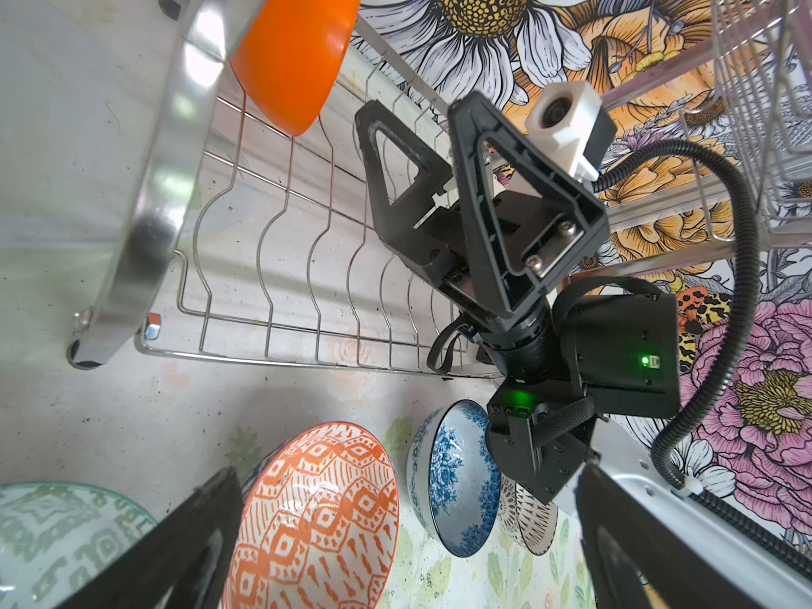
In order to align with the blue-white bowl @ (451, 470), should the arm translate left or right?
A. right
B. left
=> A
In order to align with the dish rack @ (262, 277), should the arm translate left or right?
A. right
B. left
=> B
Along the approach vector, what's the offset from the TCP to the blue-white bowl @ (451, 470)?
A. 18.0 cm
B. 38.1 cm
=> A
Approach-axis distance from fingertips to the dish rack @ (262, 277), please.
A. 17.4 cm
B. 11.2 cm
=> A
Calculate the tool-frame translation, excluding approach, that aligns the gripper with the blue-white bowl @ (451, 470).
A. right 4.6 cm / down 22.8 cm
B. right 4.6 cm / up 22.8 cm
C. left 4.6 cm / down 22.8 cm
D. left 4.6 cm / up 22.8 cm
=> A
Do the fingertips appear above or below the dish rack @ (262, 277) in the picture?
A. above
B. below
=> B
